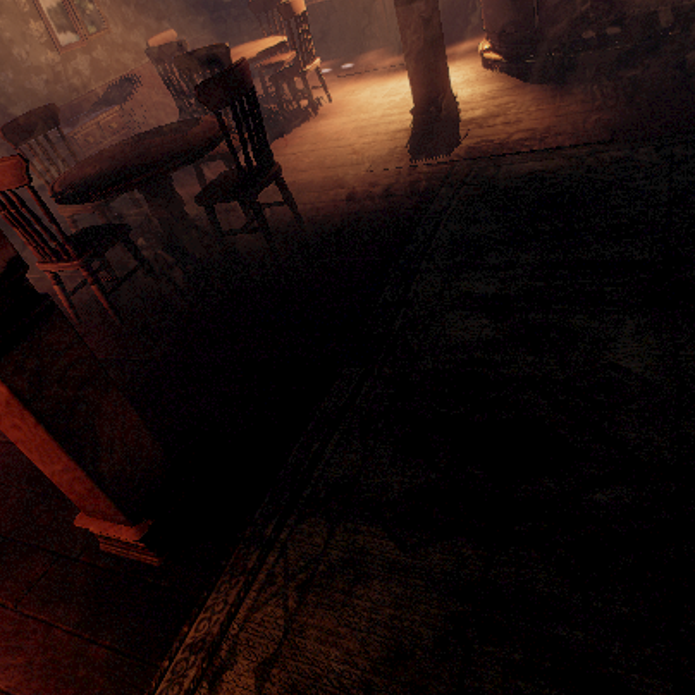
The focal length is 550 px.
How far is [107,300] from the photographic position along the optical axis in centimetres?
380

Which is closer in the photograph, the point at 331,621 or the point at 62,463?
the point at 331,621

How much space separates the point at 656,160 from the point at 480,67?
3.57 meters

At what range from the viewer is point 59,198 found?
388 cm

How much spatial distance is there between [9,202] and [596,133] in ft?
13.2

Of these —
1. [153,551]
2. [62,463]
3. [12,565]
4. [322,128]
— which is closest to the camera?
[62,463]

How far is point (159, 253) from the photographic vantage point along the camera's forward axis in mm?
4563

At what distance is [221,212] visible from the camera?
5115mm

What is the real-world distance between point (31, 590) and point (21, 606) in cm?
7

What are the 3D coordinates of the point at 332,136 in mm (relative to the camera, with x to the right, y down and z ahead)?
(-141, -2236, 5945)

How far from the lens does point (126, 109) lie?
26.6 ft

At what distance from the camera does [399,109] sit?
604 centimetres

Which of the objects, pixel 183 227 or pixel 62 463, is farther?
pixel 183 227

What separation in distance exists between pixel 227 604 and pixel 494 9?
6.24 metres

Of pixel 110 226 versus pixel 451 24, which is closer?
pixel 110 226

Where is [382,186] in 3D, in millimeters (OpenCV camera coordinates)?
(298, -1303, 4519)

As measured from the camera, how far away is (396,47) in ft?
28.1

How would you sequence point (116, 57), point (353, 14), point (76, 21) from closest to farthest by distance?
point (76, 21) < point (116, 57) < point (353, 14)

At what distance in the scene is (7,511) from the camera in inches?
107

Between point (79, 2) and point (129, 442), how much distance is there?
7702mm

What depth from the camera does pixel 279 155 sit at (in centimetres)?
596

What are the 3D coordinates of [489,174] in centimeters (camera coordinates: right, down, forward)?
(105, -127, 406)

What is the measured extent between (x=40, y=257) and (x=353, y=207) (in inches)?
88.6
